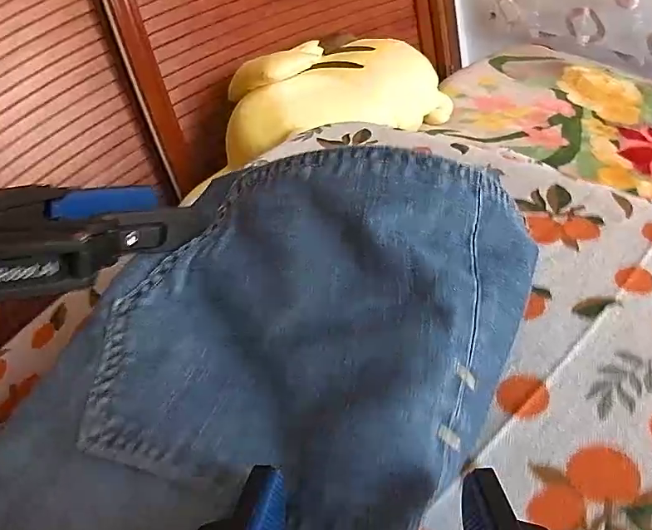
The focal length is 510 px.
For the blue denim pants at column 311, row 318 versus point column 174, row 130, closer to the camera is the blue denim pants at column 311, row 318.
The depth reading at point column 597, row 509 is 133 mm.
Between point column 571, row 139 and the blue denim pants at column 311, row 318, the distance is 777 mm.
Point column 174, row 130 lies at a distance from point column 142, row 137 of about 56 mm.
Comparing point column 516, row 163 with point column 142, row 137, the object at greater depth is point column 142, row 137.
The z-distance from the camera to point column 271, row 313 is 168 mm.
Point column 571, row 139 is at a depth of 780 mm.
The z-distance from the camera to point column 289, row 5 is 835 mm.
